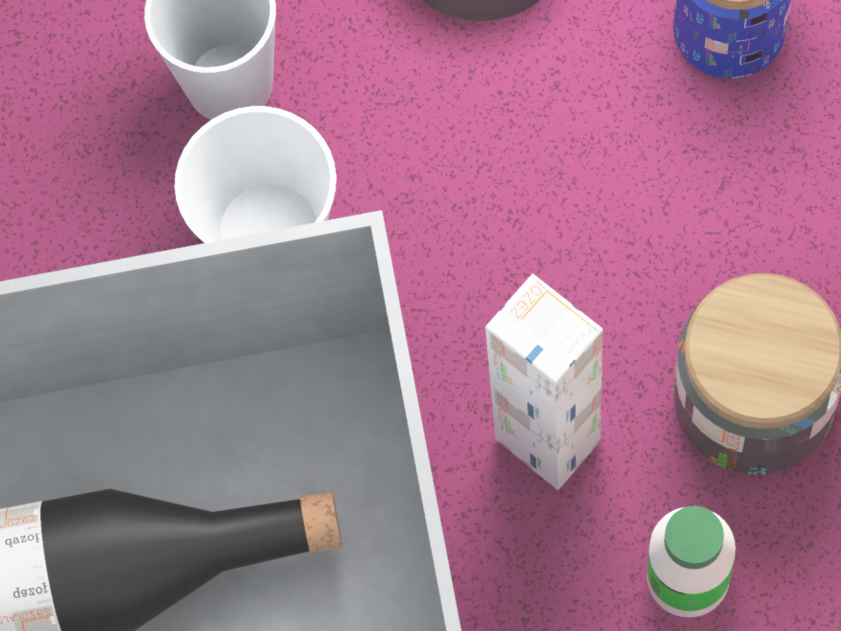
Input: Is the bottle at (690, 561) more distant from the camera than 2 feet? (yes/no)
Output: yes
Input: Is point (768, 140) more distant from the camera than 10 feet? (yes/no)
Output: no
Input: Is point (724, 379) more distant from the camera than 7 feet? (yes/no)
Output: no
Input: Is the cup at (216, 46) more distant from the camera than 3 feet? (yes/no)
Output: yes
